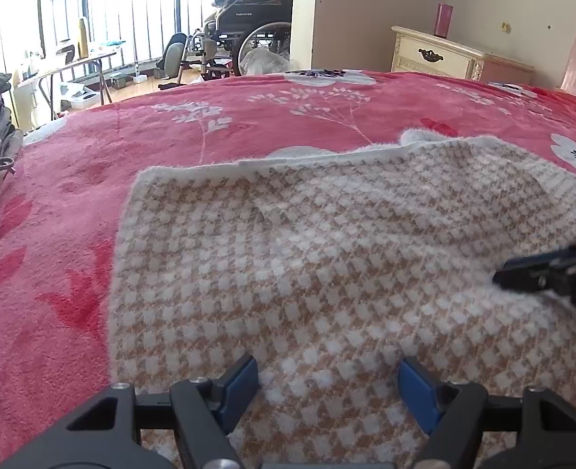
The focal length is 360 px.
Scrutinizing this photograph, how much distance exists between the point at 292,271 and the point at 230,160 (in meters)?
0.243

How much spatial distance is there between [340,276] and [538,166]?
0.915ft

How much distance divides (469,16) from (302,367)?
1.982 metres

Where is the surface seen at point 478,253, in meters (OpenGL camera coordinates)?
(0.121, -0.009, -0.205)

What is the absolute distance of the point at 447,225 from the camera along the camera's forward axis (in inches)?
8.65

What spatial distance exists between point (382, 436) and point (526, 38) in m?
1.769

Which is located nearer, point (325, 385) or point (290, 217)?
point (325, 385)

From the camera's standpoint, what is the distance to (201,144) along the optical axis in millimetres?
428

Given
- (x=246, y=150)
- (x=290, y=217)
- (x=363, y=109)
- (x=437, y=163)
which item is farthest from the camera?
(x=363, y=109)

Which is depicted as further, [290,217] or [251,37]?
[251,37]

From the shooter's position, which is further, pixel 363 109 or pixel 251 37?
pixel 251 37

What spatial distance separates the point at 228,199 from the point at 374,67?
5.516ft

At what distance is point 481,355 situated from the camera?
5.56 inches

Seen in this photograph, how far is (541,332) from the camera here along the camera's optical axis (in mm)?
146

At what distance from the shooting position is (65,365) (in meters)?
0.187

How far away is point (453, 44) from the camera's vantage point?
3.785 ft

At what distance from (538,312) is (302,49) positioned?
5.834 ft

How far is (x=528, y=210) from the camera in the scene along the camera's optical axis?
23.9 centimetres

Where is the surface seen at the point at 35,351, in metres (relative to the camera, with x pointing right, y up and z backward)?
(-0.179, -0.072, -0.194)

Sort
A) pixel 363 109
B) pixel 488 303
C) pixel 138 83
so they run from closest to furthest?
pixel 488 303 < pixel 363 109 < pixel 138 83

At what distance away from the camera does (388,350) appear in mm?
146

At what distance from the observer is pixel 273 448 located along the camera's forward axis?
0.392 ft

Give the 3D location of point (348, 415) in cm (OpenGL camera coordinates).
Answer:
(2.3, -7.1, -12.7)
